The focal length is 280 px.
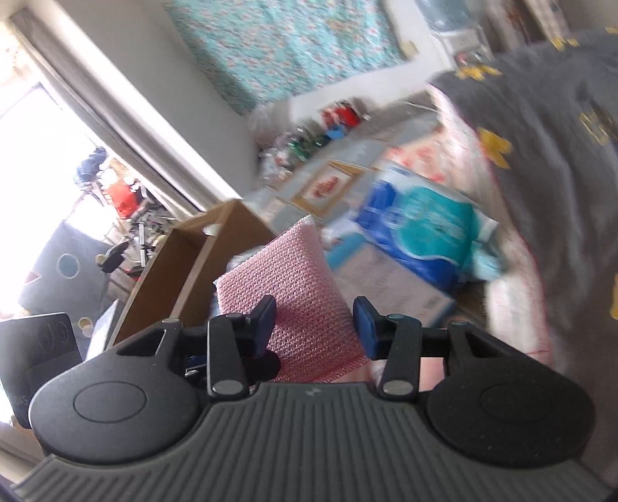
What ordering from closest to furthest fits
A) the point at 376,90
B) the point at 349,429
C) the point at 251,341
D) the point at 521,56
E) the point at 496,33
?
the point at 349,429, the point at 251,341, the point at 521,56, the point at 496,33, the point at 376,90

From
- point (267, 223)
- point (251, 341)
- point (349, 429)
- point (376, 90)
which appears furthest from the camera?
point (376, 90)

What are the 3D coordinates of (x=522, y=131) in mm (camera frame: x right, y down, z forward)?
(263, -131, 272)

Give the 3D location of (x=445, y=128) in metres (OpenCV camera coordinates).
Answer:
(0.193, -0.157, 0.366)

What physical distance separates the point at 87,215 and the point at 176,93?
1.528 m

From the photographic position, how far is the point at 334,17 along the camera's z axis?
4.217ft

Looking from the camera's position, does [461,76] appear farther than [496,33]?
No

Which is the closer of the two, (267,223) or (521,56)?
(521,56)

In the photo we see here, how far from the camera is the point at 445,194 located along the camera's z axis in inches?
9.82

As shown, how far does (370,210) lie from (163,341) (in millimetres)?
253

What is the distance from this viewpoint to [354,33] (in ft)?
4.402

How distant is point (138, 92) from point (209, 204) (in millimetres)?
877

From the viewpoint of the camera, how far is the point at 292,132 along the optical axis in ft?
6.189

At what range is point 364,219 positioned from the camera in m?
0.302

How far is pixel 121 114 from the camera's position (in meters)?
1.359

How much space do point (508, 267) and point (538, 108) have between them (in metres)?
0.259

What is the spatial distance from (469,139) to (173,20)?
2.078m

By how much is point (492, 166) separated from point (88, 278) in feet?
8.953

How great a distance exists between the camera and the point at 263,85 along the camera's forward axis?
1715 millimetres

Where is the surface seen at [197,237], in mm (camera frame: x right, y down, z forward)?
(-284, 3, 675)

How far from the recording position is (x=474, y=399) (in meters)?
0.048

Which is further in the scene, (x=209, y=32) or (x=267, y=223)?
(x=209, y=32)

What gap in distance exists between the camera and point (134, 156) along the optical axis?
59.77 inches
